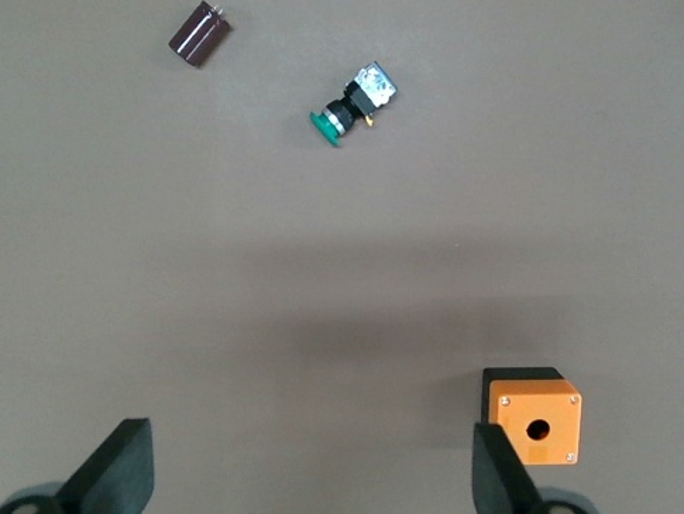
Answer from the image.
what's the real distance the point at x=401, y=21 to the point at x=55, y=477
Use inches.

They're about 23.3 in apart.

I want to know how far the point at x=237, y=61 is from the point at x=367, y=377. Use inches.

My estimate is 13.3 in.

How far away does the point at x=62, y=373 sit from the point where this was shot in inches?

That's 22.5 in.

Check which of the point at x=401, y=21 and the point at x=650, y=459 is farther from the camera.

The point at x=650, y=459 is farther.

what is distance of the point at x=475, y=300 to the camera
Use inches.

I'd estimate 21.6 in.

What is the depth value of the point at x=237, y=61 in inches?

Maybe 19.9 in.

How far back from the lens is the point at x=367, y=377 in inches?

Approximately 22.3 in.

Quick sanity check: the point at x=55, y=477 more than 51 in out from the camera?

No

